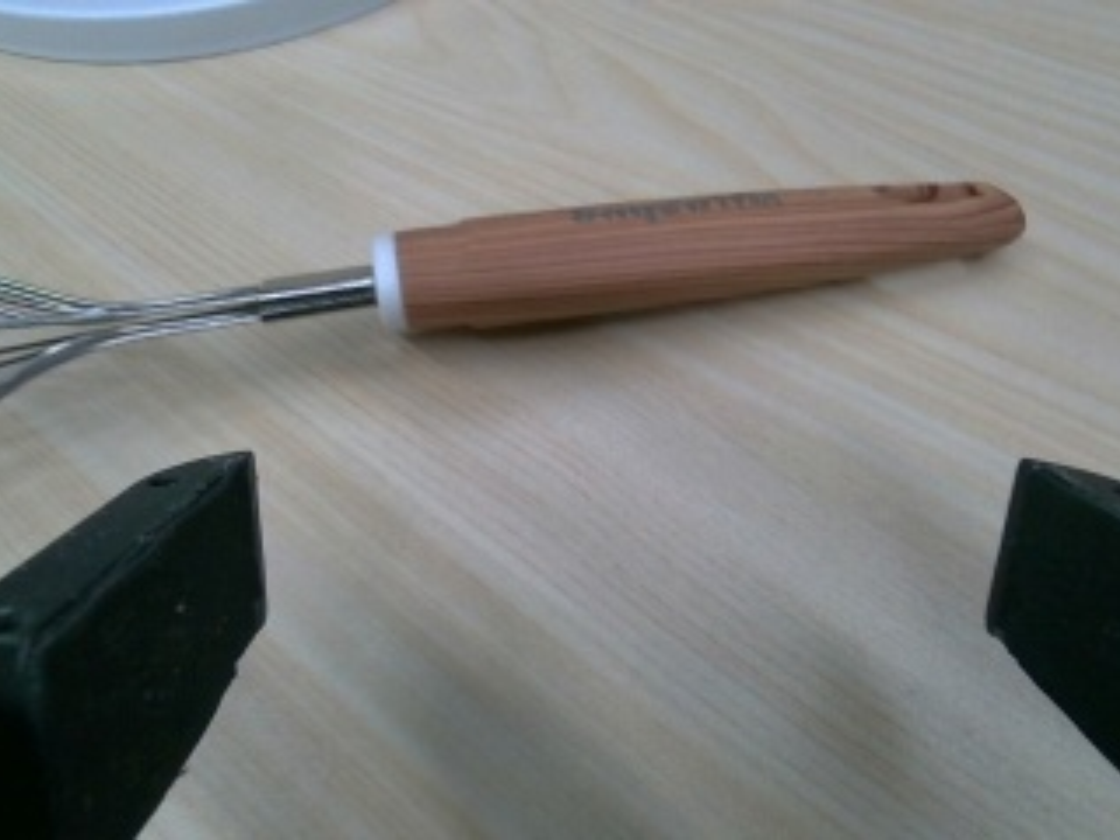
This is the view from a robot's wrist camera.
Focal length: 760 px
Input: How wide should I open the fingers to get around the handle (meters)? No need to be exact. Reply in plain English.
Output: The width of the handle is 0.02 metres.
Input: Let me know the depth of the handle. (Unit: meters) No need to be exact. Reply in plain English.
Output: The distance between the lens and the handle is 0.13 metres.
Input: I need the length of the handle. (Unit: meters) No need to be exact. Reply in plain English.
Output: The object referred to as the handle is roughly 0.12 metres long.
